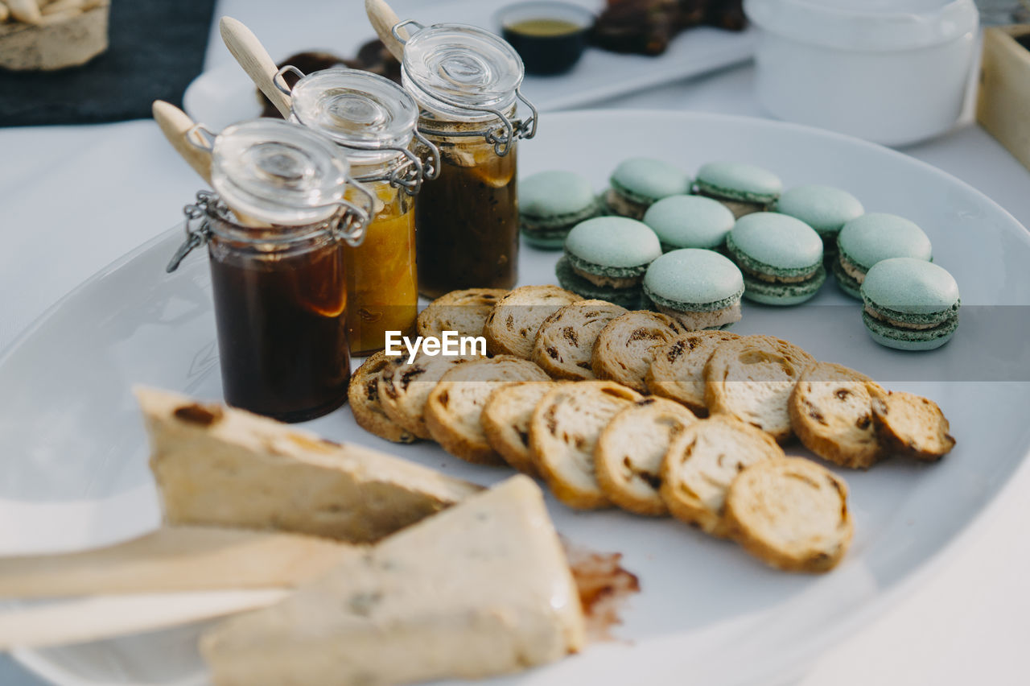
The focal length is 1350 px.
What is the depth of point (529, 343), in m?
0.543
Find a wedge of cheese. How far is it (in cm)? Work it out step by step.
Location: (282, 476)
Edge pixels: (151, 448), (476, 491)
Span in pixels = √((476 - 151)² + (491 - 448)²) = 328 px
Real span ≈ 10.4 cm
Distance from the camera = focal length × real span / span in pixels = 1350 × 10.4 / 328 = 42.8 cm
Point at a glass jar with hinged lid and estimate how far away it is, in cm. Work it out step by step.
Location: (279, 264)
Edge pixels: (269, 120), (290, 420)
Span in pixels = √((290 - 269)² + (420 - 120)²) = 301 px
Real span ≈ 10.6 cm
Distance from the camera = focal length × real span / span in pixels = 1350 × 10.6 / 301 = 47.5 cm
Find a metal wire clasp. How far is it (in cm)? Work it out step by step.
Location: (496, 132)
Edge pixels: (420, 129), (536, 126)
Span in pixels = √((536 - 420)² + (129 - 126)²) = 116 px
Real span ≈ 4.6 cm
Distance from the camera = focal length × real span / span in pixels = 1350 × 4.6 / 116 = 53.5 cm
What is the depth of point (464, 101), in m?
0.524
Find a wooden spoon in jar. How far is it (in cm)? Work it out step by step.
Location: (190, 150)
Edge pixels: (154, 100), (253, 228)
Span in pixels = √((253 - 154)² + (228 - 100)²) = 162 px
Real span ≈ 5.6 cm
Distance from the camera = focal length × real span / span in pixels = 1350 × 5.6 / 162 = 46.7 cm
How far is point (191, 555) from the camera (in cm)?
41.1
